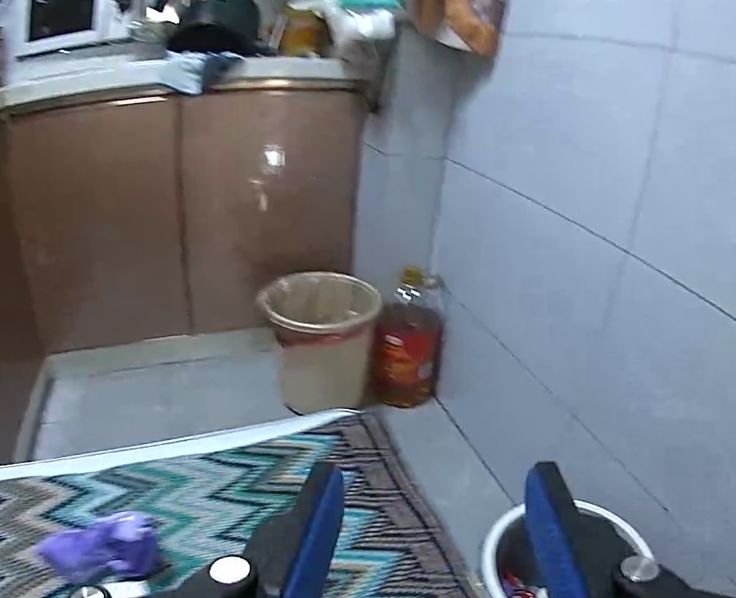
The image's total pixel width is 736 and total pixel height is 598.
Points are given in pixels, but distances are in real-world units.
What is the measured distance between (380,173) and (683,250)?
765mm

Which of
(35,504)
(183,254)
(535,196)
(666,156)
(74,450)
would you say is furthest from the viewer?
(183,254)

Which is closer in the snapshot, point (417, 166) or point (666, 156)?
point (666, 156)

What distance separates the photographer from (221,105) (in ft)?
3.582

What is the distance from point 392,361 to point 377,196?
0.402 metres

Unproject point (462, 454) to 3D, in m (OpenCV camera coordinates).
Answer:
(0.215, 0.361, 1.116)

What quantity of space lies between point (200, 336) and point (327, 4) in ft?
2.982

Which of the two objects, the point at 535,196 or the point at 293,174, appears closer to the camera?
the point at 535,196

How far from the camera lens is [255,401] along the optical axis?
1.242m

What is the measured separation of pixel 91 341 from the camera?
123.6cm

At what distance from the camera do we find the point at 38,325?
45.36 inches

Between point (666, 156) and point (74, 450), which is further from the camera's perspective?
point (74, 450)

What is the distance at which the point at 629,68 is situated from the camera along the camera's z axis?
59.0 centimetres

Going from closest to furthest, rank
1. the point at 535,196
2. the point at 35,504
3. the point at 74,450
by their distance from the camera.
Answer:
the point at 35,504 < the point at 535,196 < the point at 74,450

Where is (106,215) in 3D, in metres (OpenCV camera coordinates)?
(-0.646, -0.213, 1.110)

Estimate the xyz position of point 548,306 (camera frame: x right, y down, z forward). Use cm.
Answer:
(31.1, 1.0, 83.1)

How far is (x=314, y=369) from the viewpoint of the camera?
1.108 meters

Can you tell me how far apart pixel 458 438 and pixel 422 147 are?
0.694 metres

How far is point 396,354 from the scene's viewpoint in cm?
119.2

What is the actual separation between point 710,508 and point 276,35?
1.355 m

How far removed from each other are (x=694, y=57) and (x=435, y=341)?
0.874 meters

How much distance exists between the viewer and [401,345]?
118.0 cm

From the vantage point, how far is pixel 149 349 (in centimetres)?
130.2
